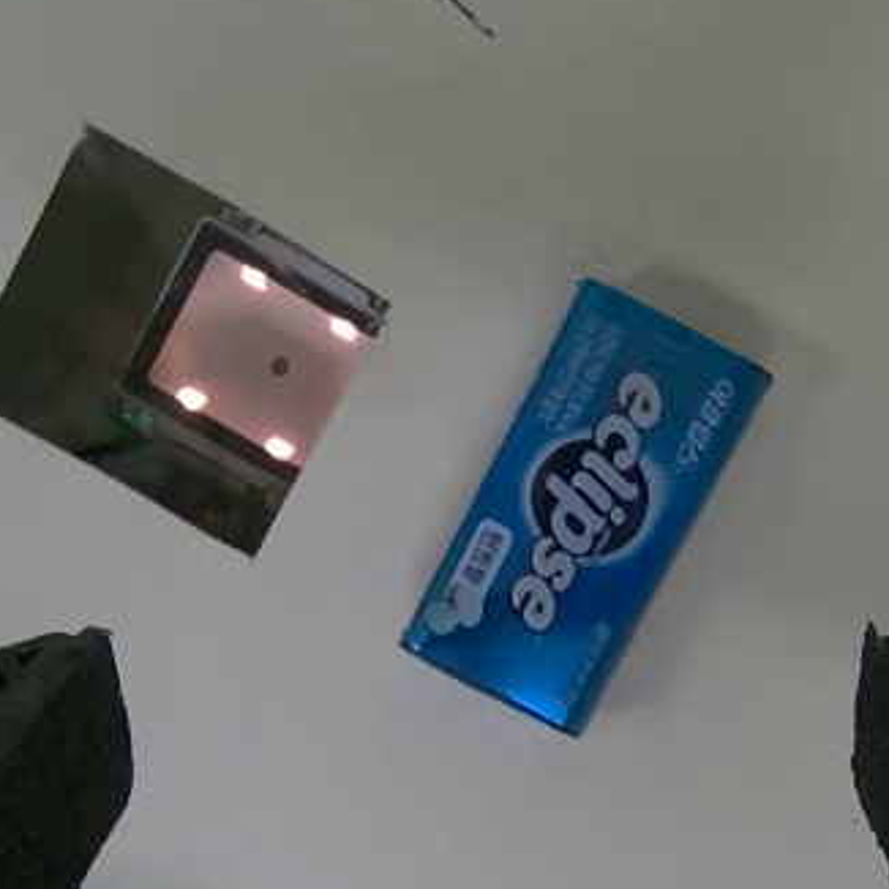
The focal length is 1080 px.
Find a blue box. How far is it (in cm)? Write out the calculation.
Pixel: (631, 421)
Edges: (488, 694), (680, 326)
Size in pixels = sqrt((680 - 488)^2 + (694 - 326)^2) = 415 px
Actual size: about 7.6 cm
Depth = focal length * actual size / size in pixels = 1080 * 7.6 / 415 = 19.8 cm
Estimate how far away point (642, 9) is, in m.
0.206
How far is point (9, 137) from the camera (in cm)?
21.3
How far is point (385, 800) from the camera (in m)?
0.226
